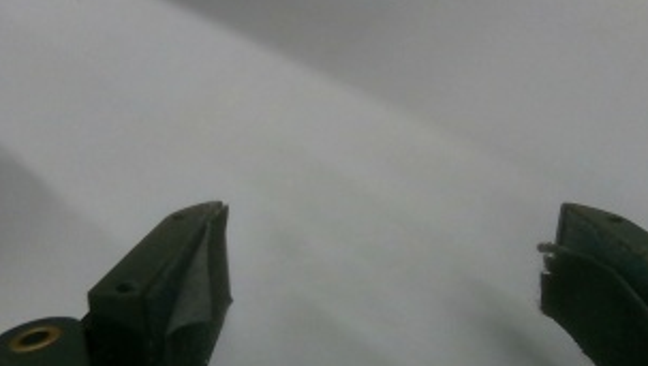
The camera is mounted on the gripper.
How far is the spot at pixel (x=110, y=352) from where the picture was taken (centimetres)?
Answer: Somewhere near 6.3 centimetres.
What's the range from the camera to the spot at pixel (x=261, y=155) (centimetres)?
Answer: Estimated at 15.1 centimetres.
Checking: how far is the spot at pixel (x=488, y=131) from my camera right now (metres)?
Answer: Close to 0.151 metres.
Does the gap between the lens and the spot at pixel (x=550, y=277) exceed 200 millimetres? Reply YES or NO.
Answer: NO
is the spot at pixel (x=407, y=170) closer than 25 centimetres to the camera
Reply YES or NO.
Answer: YES
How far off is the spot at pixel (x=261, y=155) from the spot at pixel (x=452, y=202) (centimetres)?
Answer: Roughly 6.1 centimetres in a straight line.
